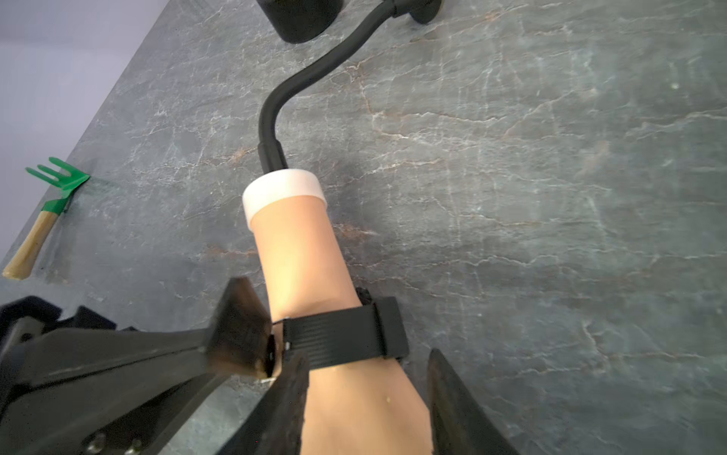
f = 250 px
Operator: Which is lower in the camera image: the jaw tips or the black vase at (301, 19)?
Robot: the jaw tips
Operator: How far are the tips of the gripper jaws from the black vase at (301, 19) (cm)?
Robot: 32.5 cm
